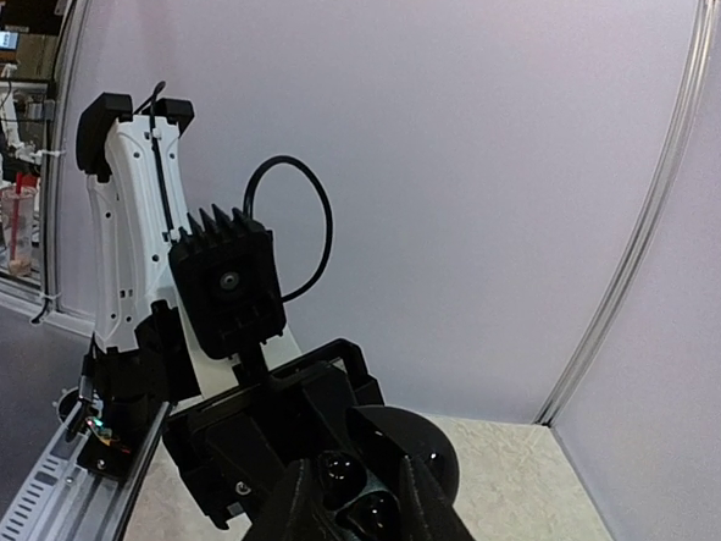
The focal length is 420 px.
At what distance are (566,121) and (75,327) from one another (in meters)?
0.900

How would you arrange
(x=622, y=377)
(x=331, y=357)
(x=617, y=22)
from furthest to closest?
1. (x=622, y=377)
2. (x=617, y=22)
3. (x=331, y=357)

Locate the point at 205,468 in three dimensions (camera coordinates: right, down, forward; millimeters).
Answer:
(-63, 82, 151)

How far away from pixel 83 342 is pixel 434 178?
63.4 cm

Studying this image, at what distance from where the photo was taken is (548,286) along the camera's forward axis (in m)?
0.698

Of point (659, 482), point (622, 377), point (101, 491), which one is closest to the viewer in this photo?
point (101, 491)

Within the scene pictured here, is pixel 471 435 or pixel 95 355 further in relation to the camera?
pixel 471 435

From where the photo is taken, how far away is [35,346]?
1.736 ft

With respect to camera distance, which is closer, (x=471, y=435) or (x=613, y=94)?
(x=613, y=94)

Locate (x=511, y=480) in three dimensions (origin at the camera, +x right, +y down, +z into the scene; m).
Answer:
(0.252, 0.347, 0.600)

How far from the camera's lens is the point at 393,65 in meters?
0.538

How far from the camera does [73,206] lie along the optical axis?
0.569 meters

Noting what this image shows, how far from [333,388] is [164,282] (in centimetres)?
19.0

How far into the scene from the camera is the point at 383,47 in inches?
20.75

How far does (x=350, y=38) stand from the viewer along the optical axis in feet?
1.703

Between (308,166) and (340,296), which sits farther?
(340,296)

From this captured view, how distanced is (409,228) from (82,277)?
22.38 inches

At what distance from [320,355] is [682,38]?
33.46 inches

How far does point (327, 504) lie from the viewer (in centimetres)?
10.0

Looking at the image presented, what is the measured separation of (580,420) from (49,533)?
2.864 ft

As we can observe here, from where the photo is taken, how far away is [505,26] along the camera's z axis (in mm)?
523

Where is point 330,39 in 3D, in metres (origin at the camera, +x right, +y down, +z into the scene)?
(-0.041, -0.320, 0.518)

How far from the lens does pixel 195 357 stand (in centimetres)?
17.2
